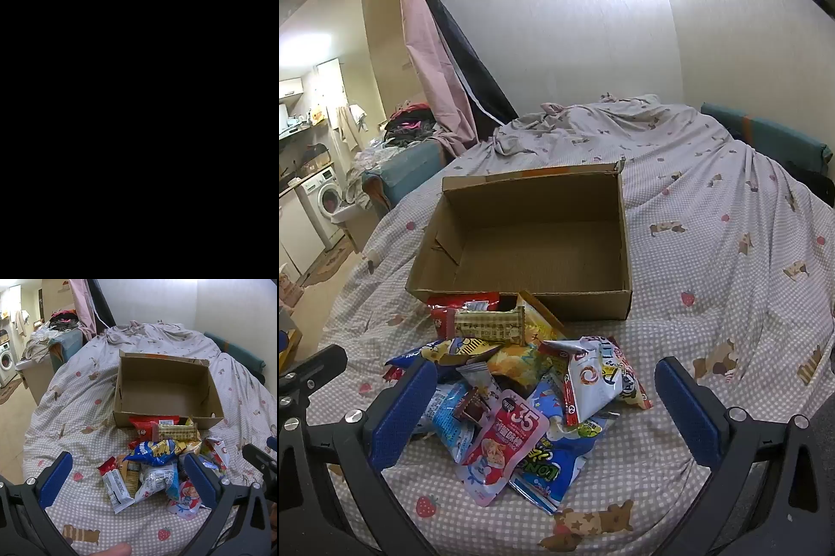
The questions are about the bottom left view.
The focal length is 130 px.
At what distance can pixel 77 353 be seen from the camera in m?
0.556

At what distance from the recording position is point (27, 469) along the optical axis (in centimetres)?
19.8

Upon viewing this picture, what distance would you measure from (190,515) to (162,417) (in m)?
0.210

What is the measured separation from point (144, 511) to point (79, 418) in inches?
11.44

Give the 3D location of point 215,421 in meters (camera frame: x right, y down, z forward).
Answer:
(0.205, 0.011, 0.304)

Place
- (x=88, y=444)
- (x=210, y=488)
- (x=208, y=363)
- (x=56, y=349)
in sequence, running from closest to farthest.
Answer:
1. (x=210, y=488)
2. (x=88, y=444)
3. (x=208, y=363)
4. (x=56, y=349)

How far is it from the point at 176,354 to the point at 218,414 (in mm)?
621

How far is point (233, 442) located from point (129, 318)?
168.0 cm

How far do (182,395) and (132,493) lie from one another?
1.100ft

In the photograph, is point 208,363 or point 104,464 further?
point 208,363

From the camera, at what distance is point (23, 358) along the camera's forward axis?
0.567m

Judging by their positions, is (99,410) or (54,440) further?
(99,410)

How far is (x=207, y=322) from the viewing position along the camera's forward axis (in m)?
1.230

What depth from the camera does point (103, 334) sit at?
1.046 metres

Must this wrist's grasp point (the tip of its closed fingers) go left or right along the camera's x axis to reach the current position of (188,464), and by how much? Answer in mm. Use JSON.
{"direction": "right", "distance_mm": 53}

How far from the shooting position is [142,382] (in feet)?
1.431

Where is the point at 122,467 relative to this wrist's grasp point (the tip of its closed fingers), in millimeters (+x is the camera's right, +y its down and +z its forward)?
(-19, 65, 109)

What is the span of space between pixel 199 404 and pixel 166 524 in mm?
365

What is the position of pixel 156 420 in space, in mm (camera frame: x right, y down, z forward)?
(39, 6, 276)

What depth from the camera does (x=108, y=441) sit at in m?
0.298

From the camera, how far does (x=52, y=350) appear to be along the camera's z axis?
39.9 centimetres

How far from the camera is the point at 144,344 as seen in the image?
3.091 ft

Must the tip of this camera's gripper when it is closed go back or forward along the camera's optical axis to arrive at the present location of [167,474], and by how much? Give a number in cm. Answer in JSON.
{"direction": "forward", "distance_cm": 6.7}

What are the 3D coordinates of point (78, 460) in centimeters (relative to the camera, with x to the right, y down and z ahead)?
(-13.3, 9.8, 26.2)

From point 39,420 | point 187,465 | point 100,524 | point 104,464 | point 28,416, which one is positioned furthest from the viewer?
point 28,416

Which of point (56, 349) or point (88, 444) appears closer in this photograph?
point (88, 444)

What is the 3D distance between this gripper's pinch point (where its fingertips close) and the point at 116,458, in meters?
0.154
